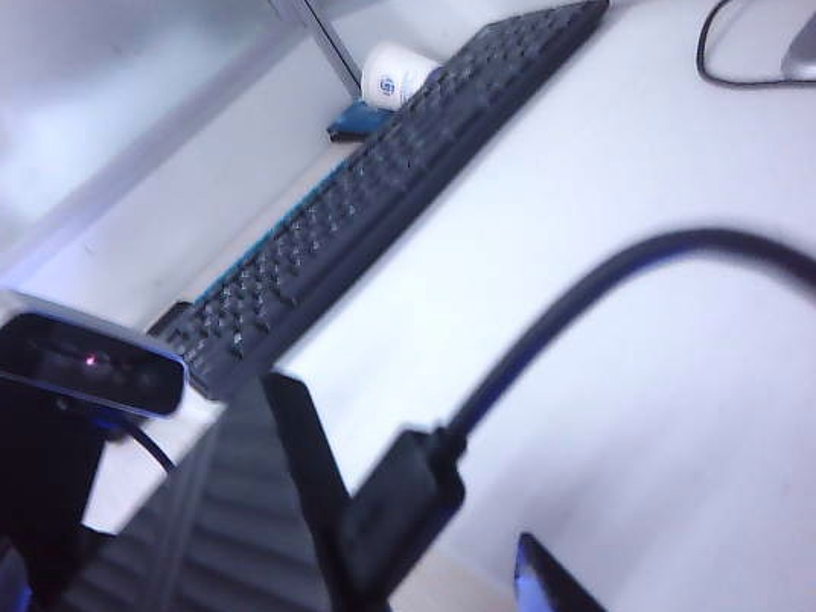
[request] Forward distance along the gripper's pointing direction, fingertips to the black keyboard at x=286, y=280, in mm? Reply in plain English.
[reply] The fingertips would draw even with the black keyboard after a forward move of 347 mm.
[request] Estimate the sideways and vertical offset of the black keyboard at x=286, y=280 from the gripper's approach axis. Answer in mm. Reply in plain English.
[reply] In gripper coordinates, pointing the fingers straight at the black keyboard at x=286, y=280 calls for a shift of 34 mm to the left and 175 mm down.
